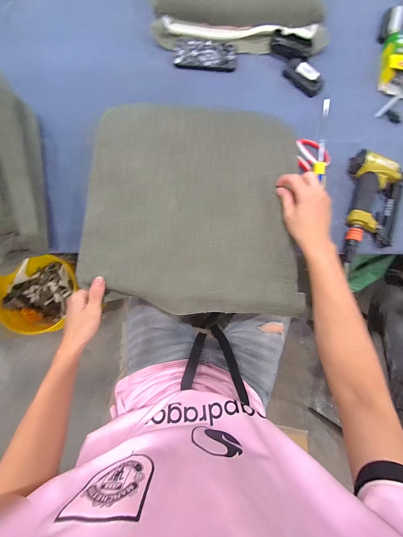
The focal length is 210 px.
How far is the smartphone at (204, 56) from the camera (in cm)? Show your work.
Opposite edges: (173, 53), (236, 58)
Actual span across the line of sight ≈ 16.3 cm
Apparent span = √((236 − 173)² + (58 − 53)²) = 63 px
Depth = focal length × actual span / apparent span = 210 × 16.3 / 63 = 54.3 cm
